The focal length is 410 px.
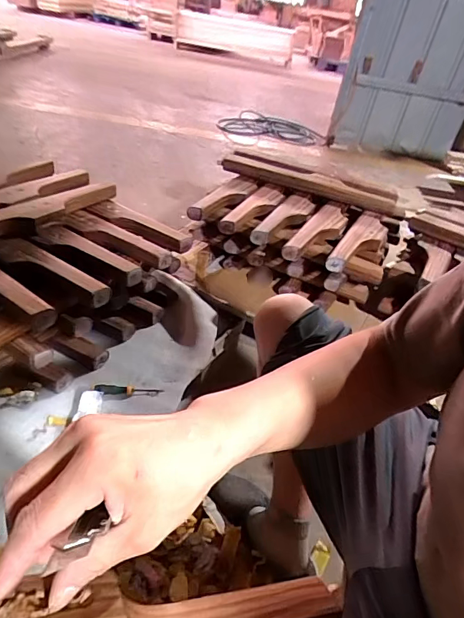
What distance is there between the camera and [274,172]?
134.7 centimetres

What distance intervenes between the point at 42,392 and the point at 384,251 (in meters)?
1.040

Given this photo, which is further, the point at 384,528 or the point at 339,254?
the point at 339,254

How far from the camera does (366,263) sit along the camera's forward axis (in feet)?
3.614

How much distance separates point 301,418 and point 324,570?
59.8 cm

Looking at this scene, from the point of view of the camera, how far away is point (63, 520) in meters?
0.204

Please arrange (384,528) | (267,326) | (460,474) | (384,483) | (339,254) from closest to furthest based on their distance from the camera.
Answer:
(460,474), (384,528), (384,483), (267,326), (339,254)

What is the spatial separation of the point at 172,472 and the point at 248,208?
1.007 metres

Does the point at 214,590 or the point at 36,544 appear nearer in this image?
the point at 36,544

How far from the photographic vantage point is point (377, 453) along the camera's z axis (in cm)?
48.2

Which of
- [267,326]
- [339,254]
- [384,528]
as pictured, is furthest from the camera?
[339,254]

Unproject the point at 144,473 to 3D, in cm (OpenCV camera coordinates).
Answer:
(-4.7, 8.8, 22.1)

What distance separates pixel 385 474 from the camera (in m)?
0.459

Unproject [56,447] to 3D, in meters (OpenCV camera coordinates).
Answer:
(-0.099, 0.078, 0.234)

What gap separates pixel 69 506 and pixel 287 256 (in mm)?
874

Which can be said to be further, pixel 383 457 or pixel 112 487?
pixel 383 457

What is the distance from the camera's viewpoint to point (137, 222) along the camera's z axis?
1.021m

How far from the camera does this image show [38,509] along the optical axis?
0.667 feet

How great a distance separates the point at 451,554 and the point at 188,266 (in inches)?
41.82

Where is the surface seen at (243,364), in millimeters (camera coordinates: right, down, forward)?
(35, 170, 1264)

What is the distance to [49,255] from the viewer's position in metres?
0.860

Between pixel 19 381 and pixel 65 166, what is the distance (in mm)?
2001

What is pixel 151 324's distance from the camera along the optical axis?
1.015 meters
